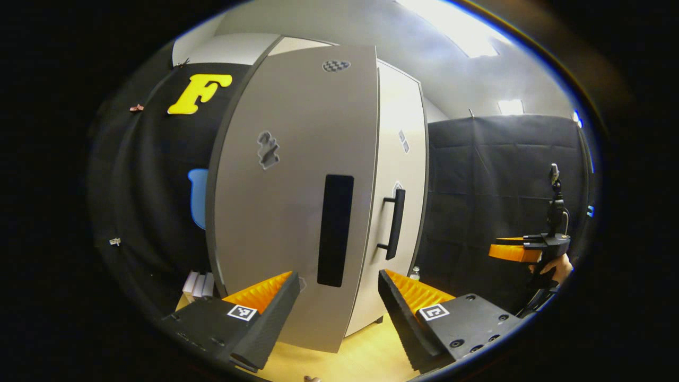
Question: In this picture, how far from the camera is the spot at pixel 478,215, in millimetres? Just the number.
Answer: 961

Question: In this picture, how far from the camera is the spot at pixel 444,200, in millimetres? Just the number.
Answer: 1210

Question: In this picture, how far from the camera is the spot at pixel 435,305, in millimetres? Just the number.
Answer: 65

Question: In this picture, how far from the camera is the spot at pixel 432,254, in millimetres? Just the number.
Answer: 1217

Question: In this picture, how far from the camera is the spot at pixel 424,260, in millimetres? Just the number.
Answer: 1262

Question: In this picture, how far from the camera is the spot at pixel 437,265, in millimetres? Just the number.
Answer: 1151

